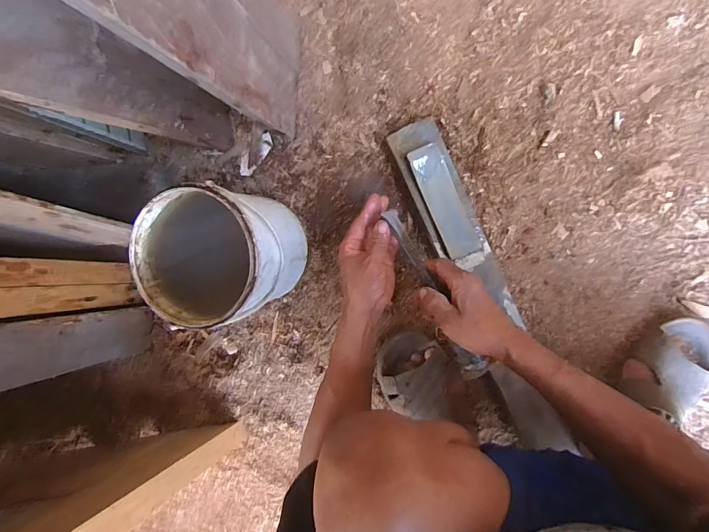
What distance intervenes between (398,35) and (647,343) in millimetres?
610

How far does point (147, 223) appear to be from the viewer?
0.477m

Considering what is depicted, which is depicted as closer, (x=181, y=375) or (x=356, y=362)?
(x=356, y=362)

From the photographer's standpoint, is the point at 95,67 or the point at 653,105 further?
the point at 653,105

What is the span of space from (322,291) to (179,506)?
49.3cm

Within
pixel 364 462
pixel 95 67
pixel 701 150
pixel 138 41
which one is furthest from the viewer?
pixel 701 150

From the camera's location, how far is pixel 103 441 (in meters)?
0.670

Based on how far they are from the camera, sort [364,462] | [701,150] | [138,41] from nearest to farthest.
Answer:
1. [364,462]
2. [138,41]
3. [701,150]

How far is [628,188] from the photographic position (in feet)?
1.871

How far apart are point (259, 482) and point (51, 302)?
1.493ft

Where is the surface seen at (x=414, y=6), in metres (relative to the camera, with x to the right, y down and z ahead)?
(0.094, -0.407, 0.578)

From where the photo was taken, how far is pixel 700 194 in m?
0.560

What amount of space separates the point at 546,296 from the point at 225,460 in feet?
2.052

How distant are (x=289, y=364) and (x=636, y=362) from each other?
54.7 centimetres

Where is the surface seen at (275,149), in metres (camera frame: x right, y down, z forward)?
(-0.130, -0.193, 0.609)

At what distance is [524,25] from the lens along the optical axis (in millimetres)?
570

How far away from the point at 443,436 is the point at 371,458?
3.60 inches

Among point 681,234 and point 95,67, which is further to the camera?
point 681,234

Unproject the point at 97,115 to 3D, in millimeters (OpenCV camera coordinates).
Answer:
(-302, -177, 435)

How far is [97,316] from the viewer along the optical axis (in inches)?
21.38

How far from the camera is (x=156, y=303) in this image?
47.1 cm

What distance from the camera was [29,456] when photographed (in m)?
0.652

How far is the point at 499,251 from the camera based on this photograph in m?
0.604
